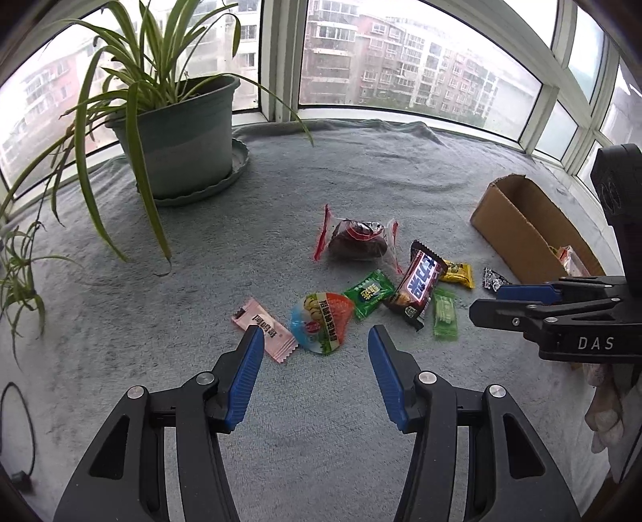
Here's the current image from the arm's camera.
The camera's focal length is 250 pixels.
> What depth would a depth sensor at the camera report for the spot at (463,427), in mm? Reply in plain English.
It's 131 mm away.
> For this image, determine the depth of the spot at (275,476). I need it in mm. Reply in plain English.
Roughly 109 mm.
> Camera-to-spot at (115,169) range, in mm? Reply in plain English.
Around 274 mm.
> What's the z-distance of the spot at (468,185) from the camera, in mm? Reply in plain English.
It's roughly 328 mm from the lens.
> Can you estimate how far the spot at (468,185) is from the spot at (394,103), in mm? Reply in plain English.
Roughly 257 mm in a straight line.
